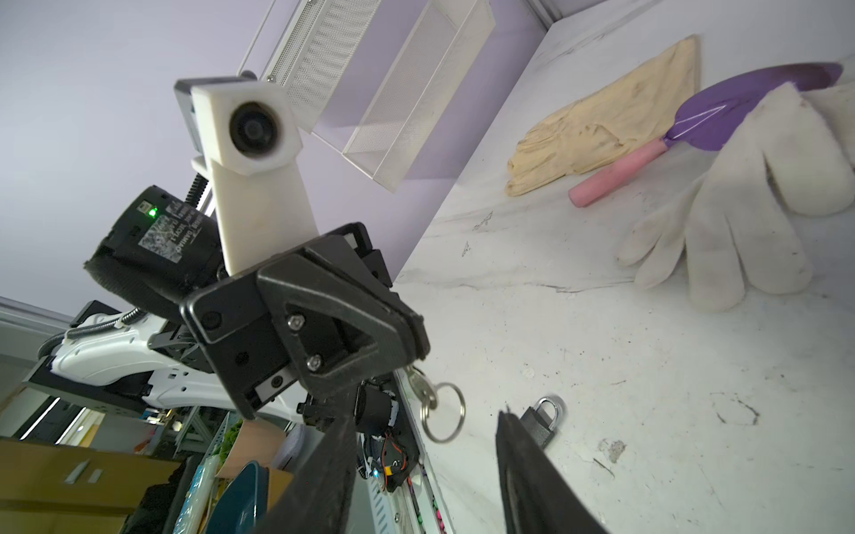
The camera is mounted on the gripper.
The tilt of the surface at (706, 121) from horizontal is 11 degrees.
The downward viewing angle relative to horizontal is 30 degrees.
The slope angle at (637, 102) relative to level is 0 degrees.
